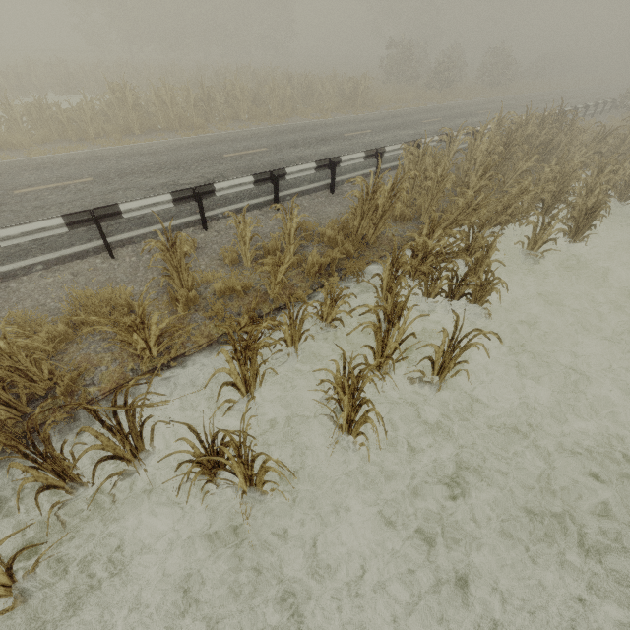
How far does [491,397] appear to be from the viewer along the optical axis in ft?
17.0

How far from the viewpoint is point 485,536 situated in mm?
3709

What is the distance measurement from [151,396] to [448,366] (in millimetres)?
4209

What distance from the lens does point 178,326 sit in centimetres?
398

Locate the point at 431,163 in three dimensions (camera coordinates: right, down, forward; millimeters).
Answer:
(3156, -4089, 8523)

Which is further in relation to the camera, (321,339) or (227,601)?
(321,339)

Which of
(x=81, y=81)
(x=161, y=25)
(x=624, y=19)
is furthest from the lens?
(x=624, y=19)

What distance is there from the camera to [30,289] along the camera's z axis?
18.1 feet

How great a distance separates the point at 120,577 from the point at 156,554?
1.16 feet

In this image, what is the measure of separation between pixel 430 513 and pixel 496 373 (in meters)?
2.82

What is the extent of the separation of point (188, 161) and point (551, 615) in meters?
12.5

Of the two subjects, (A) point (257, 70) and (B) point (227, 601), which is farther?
(A) point (257, 70)

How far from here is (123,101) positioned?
13508 mm

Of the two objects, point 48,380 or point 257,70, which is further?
point 257,70

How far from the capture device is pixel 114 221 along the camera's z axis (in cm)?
712

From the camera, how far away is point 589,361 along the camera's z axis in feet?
19.2

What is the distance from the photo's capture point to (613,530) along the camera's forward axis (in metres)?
3.81

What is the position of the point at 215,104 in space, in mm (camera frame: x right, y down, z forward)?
(-5055, -10633, 15938)

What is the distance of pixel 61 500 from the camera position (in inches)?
131

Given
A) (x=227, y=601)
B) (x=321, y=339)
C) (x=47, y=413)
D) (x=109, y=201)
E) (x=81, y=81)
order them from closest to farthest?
(x=227, y=601), (x=47, y=413), (x=321, y=339), (x=109, y=201), (x=81, y=81)

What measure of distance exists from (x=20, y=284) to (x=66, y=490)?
413cm
